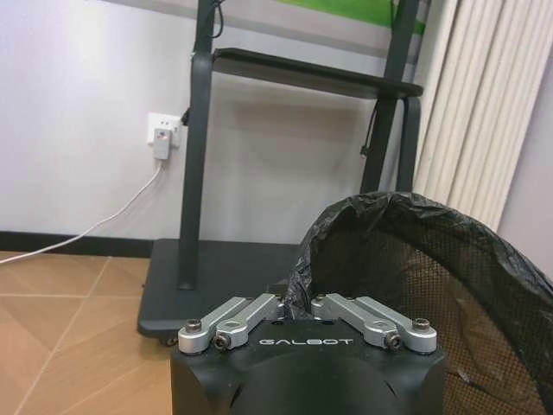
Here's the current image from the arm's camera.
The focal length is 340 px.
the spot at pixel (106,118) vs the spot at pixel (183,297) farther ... the spot at pixel (106,118)
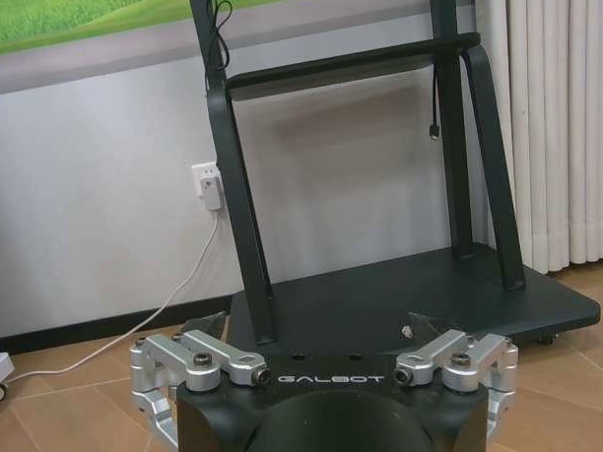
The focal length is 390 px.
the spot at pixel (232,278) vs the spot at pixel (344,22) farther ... the spot at pixel (232,278)
